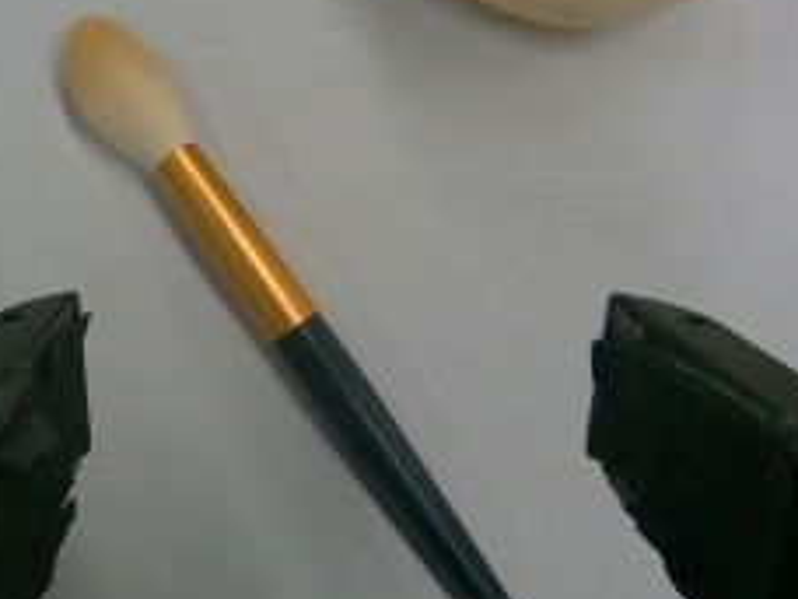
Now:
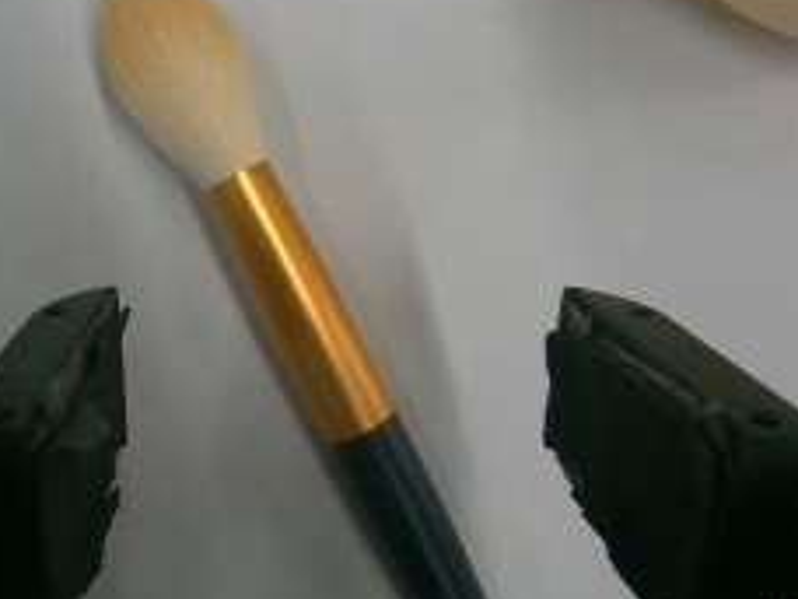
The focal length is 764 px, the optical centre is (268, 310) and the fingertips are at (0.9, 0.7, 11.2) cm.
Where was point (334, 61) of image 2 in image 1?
[235, 78]
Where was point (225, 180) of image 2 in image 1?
[167, 157]
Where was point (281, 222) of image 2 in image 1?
[213, 182]
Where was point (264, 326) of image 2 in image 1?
[214, 268]
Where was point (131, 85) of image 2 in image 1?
[89, 98]
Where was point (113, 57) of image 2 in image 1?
[74, 82]
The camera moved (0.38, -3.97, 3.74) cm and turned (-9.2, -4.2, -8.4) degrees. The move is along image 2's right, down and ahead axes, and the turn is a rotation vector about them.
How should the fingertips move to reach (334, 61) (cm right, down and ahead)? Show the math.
Match in image 1: (235, 78)
Lens distortion: small
Without the rotation = (235, 78) rotated by (9.2, 4.2, 8.4) degrees = (337, -62)
Disparity in y = -62 - 61 = -123 px
Pixels from centre = -62 - 310 = -372 px
Depth = (focal length · move down - pixels from centre · move ahead) / disparity = (764 · (-3.97) - (-372) · 3.74) / (-123) = (-3033.08 - (-1391.28)) / (-123) = -1641.8 / (-123) = 13.3 cm
Right of the camera = (x - centre x) · depth / focal length = (334 - 268) · 13.3 / 764 = 1.1 cm
Down from the camera = (y - centre y) · depth / focal length = (61 - 310) · 13.3 / 764 = -4.3 cm
Offset = (right, down, depth) - fingertips = (1.1, -4.3, 13.3) - (0.9, 0.7, 11.2) = (0.2, -5.0, 2.1) cm
Between the fingers? no
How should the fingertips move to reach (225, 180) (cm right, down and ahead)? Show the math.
Match in image 1: (167, 157)
Lens distortion: small
Without the rotation = (167, 157) rotated by (9.2, 4.2, 8.4) degrees = (254, 16)
Disparity in y = 16 - 180 = -164 px
Pixels from centre = 16 - 310 = -294 px
Depth = (focal length · move down - pixels from centre · move ahead) / disparity = (764 · (-3.97) - (-294) · 3.74) / (-164) = (-3033.08 - (-1099.56)) / (-164) = -1933.52 / (-164) = 11.8 cm
Right of the camera = (x - centre x) · depth / focal length = (225 - 268) · 11.8 / 764 = -0.7 cm
Down from the camera = (y - centre y) · depth / focal length = (180 - 310) · 11.8 / 764 = -2.0 cm
Offset = (right, down, depth) - fingertips = (-0.7, -2.0, 11.8) - (0.9, 0.7, 11.2) = (-1.6, -2.7, 0.6) cm
Between the fingers? no
